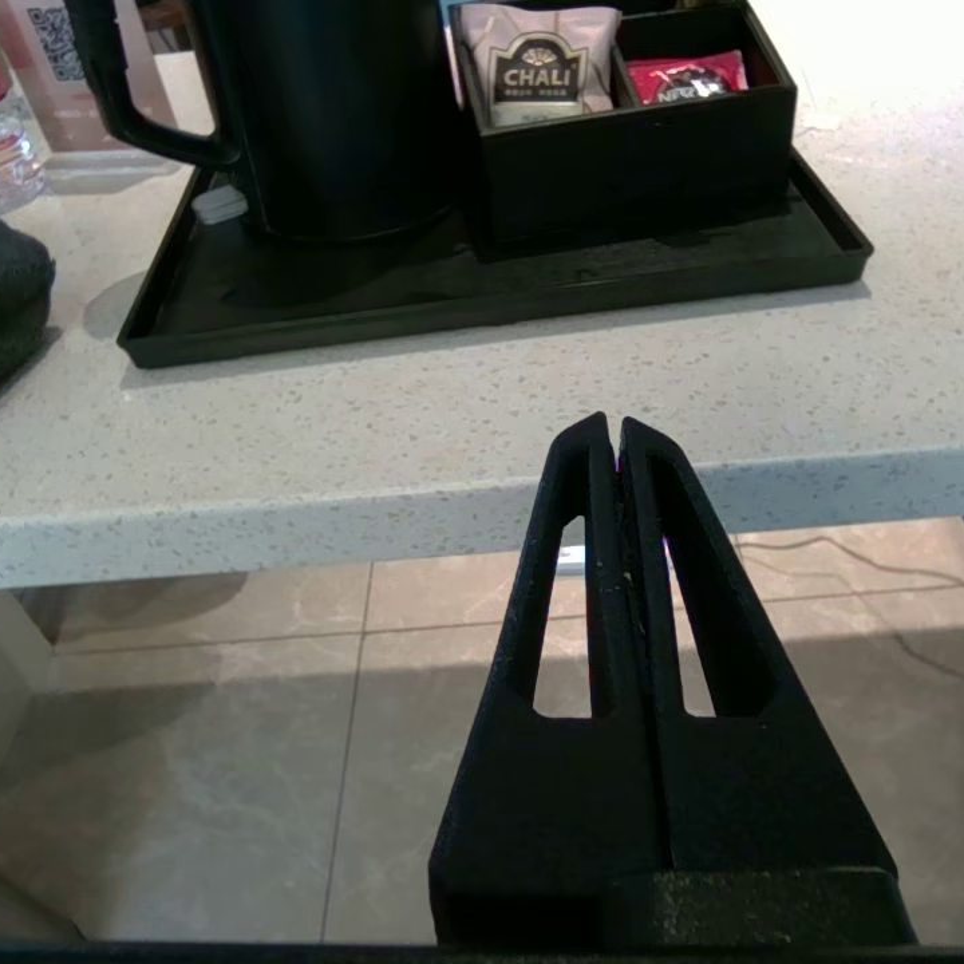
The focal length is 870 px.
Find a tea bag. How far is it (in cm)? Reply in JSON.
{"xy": [541, 48], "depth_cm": 46.6}
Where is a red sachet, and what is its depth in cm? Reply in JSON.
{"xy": [690, 78], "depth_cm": 48.5}
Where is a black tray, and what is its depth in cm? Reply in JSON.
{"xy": [244, 292], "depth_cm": 45.1}
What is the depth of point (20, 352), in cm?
41.4
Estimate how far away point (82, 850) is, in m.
1.060
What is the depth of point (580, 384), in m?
0.390
